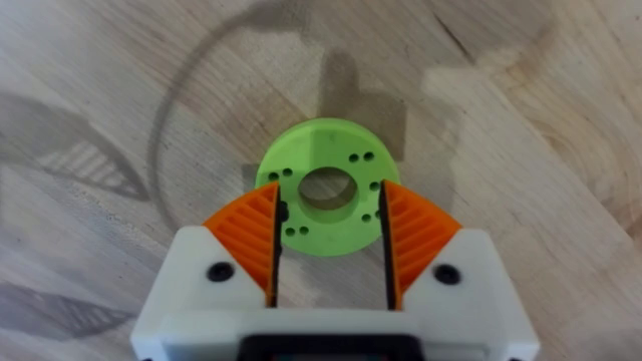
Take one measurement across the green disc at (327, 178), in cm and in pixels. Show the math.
Actual size ~ 8.1 cm
Endpoints: (302, 124), (360, 248)
Size in the image = sqrt((360 - 302)**2 + (248 - 124)**2) = 137 px
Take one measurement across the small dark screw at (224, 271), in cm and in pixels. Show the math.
Actual size ~ 1.0 cm
Endpoints: (208, 271), (234, 271)
Size in the image = 234 - 208 = 26 px
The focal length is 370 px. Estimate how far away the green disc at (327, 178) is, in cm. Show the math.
Distance from the camera = focal length * actual size / size in the image = 370 * 8.1 / 137 = 21.9 cm
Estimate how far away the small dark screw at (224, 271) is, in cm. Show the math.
Distance from the camera = focal length * actual size / size in the image = 370 * 1.0 / 26 = 14.2 cm
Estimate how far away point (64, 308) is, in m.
0.28
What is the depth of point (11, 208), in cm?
24.5
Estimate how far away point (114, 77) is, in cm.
21.5
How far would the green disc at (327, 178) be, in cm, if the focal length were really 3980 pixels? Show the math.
Distance from the camera = focal length * actual size / size in the image = 3980 * 8.1 / 137 = 235.3 cm
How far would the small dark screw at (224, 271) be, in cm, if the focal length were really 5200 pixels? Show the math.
Distance from the camera = focal length * actual size / size in the image = 5200 * 1.0 / 26 = 200.0 cm
